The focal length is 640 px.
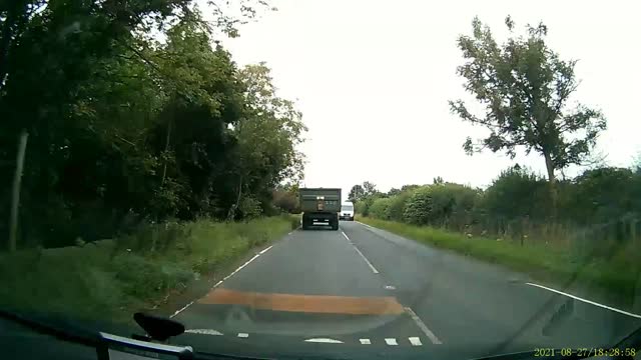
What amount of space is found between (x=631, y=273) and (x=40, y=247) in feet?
38.9

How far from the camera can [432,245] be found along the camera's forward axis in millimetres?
29594

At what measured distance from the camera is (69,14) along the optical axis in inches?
379

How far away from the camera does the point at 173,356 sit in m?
3.61

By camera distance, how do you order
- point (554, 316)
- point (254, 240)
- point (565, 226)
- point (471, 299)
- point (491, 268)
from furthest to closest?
point (254, 240), point (565, 226), point (491, 268), point (471, 299), point (554, 316)

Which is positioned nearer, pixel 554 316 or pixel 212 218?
pixel 554 316

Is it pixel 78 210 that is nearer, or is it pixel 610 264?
pixel 610 264

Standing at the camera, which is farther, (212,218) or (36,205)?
(212,218)

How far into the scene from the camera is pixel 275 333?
7.70 meters

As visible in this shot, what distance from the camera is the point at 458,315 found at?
991 centimetres

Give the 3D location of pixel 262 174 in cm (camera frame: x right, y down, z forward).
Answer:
(-402, -38, 4494)

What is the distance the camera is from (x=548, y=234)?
76.4 ft

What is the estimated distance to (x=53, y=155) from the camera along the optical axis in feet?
50.3

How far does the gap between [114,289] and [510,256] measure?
13939 mm

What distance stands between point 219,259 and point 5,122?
907 cm

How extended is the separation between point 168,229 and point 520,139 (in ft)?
73.8

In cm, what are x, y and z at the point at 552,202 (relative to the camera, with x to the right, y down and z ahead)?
(1132, 110, 3145)

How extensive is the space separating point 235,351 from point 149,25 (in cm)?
973

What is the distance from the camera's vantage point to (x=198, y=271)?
15.2m

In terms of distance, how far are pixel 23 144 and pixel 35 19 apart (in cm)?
273

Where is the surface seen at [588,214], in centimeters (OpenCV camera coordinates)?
(1056, 136, 2539)

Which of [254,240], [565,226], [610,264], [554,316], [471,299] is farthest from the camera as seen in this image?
[254,240]

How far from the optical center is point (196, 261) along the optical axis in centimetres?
1588
